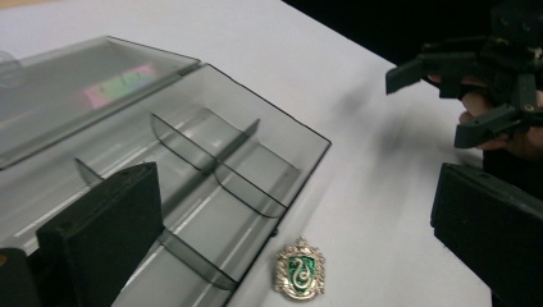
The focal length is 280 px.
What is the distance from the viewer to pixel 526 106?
20.2 centimetres

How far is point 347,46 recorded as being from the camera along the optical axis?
1.498 feet

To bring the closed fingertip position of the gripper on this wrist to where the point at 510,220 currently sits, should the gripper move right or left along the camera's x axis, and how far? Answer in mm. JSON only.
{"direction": "right", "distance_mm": 45}

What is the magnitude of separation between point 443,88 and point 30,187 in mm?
348

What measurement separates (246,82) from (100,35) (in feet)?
0.514

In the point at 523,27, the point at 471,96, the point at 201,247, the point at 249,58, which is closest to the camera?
the point at 201,247

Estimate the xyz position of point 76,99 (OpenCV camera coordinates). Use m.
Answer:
(-0.158, -0.044, 0.224)

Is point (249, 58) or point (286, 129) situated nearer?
point (286, 129)

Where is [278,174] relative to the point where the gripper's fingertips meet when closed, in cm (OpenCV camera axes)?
(-0.4, 1.0, 12.3)

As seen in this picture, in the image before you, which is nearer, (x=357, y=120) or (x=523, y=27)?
(x=523, y=27)

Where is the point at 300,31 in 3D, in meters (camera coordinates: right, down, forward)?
(0.045, -0.193, 0.438)

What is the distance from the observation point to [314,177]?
9.83 inches

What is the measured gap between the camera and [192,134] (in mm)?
235

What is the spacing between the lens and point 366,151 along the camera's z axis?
11.68 inches

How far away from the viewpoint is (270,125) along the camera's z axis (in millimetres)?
233

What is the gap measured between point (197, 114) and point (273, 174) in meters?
0.088

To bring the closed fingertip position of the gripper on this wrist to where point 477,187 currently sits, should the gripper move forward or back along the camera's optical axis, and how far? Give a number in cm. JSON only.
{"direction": "back", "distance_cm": 4.2}

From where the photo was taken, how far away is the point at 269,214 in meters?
0.206

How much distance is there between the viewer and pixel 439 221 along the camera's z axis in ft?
0.270

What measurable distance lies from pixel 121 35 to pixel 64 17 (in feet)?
0.183

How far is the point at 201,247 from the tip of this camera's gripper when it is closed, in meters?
0.100

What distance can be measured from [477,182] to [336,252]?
0.499 feet

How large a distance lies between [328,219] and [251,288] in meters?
0.084

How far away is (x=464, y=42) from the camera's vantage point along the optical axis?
26.9 centimetres

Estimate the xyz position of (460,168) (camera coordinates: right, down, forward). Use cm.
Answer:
(5.4, 0.4, 7.9)

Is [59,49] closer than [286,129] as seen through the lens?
No

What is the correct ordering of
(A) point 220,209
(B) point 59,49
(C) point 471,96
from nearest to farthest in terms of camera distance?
(A) point 220,209 → (B) point 59,49 → (C) point 471,96
